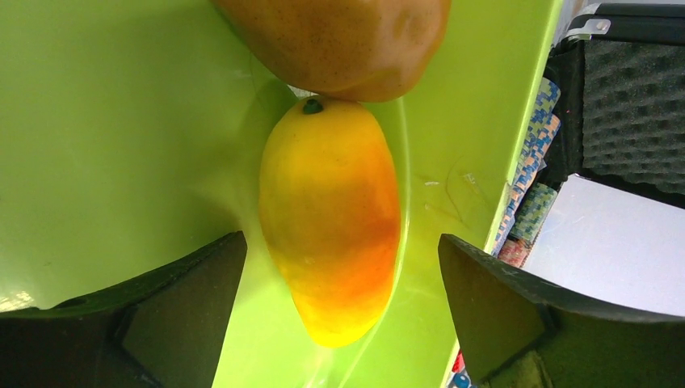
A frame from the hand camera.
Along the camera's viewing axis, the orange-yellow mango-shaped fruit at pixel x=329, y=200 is 12.0 centimeters out.
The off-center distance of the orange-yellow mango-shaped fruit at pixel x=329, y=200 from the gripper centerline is 0.3 centimeters to the left.
